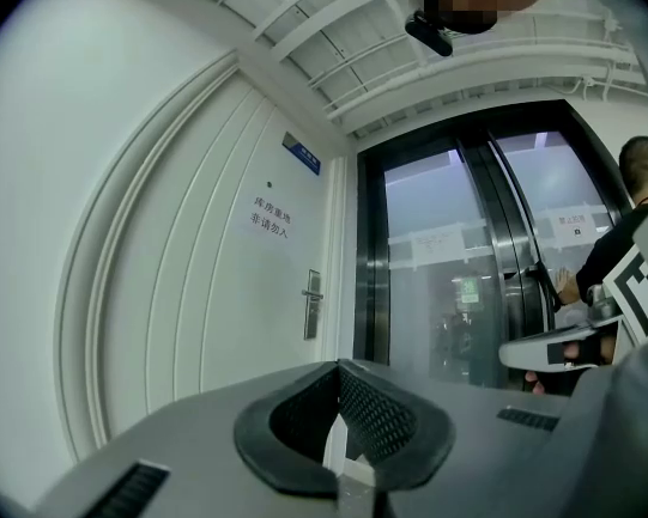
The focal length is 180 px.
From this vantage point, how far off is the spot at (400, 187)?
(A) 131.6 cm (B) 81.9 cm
(A) 131.6 cm
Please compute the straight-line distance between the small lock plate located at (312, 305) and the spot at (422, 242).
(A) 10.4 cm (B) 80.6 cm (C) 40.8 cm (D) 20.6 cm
(B) 80.6 cm
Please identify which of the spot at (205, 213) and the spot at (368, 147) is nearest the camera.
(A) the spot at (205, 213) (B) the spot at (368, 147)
(A) the spot at (205, 213)
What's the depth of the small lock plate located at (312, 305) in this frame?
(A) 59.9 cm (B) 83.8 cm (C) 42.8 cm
(B) 83.8 cm
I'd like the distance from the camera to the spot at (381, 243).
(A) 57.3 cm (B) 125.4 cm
(B) 125.4 cm
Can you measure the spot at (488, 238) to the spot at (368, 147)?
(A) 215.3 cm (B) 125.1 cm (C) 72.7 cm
(B) 125.1 cm
